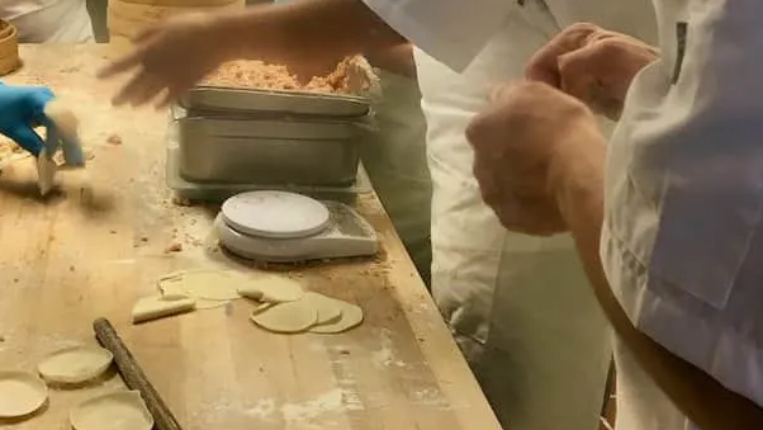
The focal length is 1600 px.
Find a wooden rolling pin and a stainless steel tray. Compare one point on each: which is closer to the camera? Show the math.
Wooden rolling pin: at (162, 421), depth ≈ 170.5 cm
Stainless steel tray: at (275, 103), depth ≈ 215.7 cm
Compare the depths: 170.5 < 215.7
Closer: wooden rolling pin
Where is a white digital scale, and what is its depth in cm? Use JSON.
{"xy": [292, 228], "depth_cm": 205.3}
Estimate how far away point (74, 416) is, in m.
1.71
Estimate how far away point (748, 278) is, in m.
1.20
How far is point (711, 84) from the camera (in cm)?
120.1
